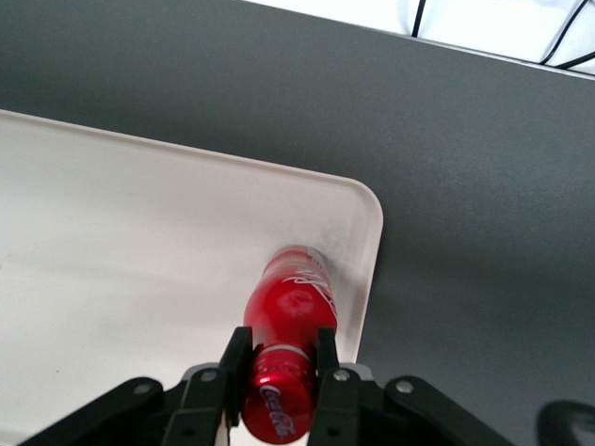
range to the small red coke bottle at x=289, y=350 (centimetres): 13.0
the point at x=233, y=289 range from camera (centimetres): 30.7
the point at x=494, y=435 compared to the point at x=166, y=80, nearer: point at x=494, y=435
